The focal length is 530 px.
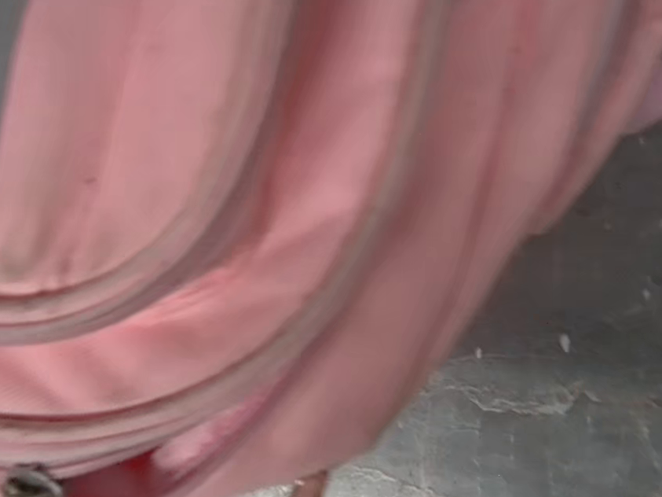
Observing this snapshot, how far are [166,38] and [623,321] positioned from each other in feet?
0.606

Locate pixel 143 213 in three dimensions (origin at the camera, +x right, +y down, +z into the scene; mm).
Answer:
(-31, -5, 89)

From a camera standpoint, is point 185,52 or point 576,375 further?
point 576,375

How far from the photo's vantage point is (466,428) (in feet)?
0.671

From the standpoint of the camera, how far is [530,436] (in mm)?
201

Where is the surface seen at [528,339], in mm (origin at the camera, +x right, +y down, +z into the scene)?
(76, 34, 204)

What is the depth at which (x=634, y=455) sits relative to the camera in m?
0.196

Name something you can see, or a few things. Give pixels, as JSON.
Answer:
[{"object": "metal zip slider", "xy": [30, 491]}]

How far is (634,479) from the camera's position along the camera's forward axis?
19.5 cm

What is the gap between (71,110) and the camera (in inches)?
3.70

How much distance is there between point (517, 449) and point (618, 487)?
40 mm

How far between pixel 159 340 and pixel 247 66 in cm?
4.5

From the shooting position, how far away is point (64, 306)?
0.089 metres

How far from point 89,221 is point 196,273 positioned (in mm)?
20

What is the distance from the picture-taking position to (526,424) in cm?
20.2

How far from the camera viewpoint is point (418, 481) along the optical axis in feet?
0.672
